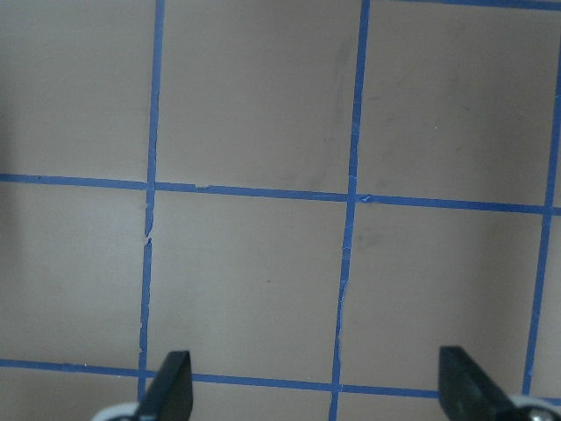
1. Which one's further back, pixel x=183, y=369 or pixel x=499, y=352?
pixel x=499, y=352
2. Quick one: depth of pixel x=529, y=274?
49.1 cm
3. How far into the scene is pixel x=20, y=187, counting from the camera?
49.8 cm
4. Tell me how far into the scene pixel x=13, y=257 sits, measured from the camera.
50.5 cm
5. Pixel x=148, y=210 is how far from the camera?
49.6 cm
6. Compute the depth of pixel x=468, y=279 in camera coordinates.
49.3 cm
